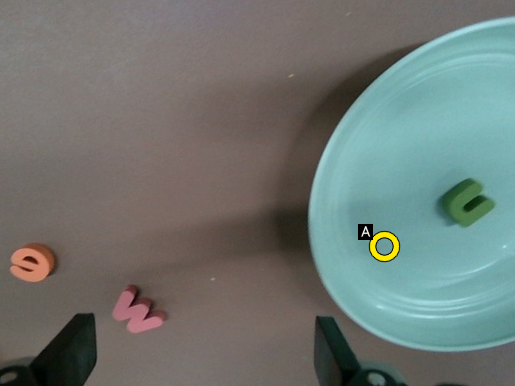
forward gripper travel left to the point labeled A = 7.6 cm.
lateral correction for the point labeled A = Right.
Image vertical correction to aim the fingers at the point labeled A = Up.
